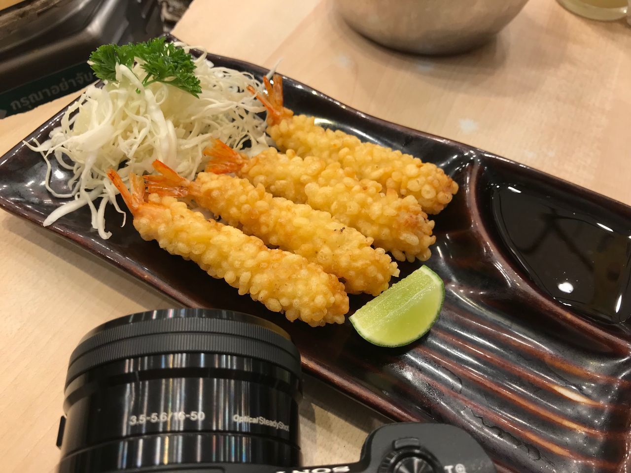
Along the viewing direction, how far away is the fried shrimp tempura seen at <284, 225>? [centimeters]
26.3

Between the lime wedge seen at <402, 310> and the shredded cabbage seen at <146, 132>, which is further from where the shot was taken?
shredded cabbage

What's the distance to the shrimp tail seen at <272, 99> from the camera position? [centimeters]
29.9

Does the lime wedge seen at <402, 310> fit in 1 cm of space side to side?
no

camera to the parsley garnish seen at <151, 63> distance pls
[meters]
0.279

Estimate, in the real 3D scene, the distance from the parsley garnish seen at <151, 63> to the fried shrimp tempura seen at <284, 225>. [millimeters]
95

